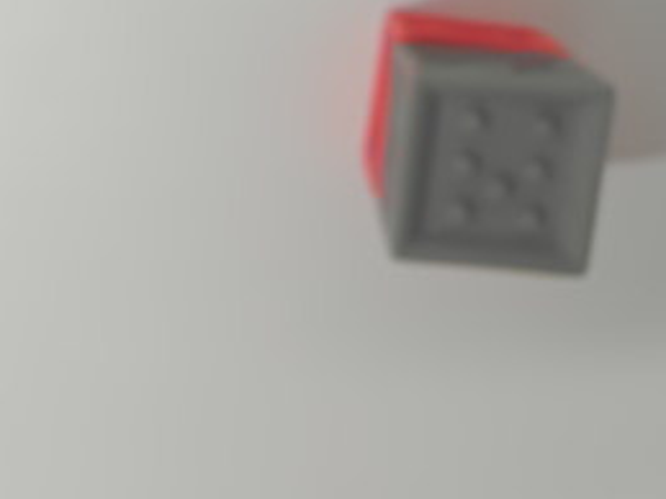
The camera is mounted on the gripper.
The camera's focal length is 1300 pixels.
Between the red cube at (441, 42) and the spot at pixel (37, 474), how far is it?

22.4 centimetres

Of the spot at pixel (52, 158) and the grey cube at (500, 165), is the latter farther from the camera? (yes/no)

No

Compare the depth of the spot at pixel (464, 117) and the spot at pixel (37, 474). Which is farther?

The spot at pixel (37, 474)

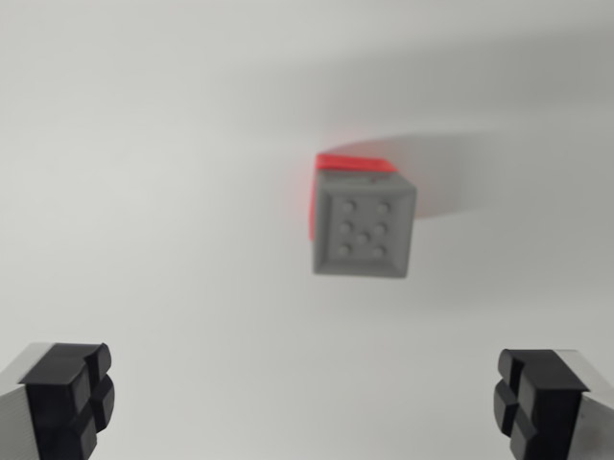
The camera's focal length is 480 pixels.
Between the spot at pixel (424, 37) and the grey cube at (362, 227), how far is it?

16.2 centimetres

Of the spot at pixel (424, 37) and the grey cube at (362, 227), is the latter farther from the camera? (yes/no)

No

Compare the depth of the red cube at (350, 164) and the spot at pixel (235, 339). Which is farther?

The spot at pixel (235, 339)

